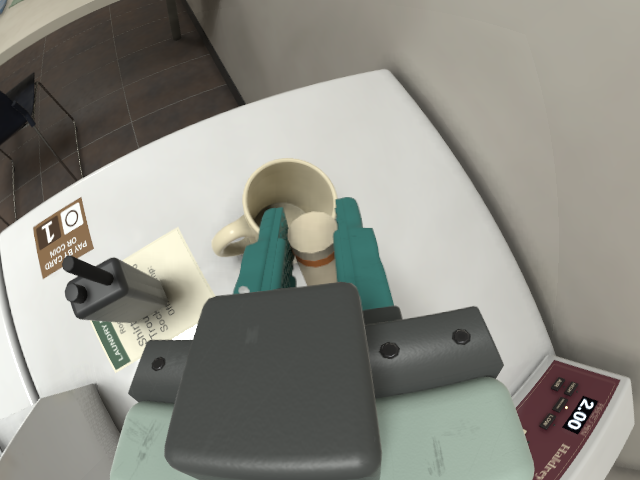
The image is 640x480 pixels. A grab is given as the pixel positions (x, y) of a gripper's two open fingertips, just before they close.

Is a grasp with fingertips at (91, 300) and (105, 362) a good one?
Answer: No

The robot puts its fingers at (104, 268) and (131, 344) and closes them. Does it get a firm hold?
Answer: No

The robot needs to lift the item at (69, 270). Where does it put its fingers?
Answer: [[58, 326], [98, 236]]

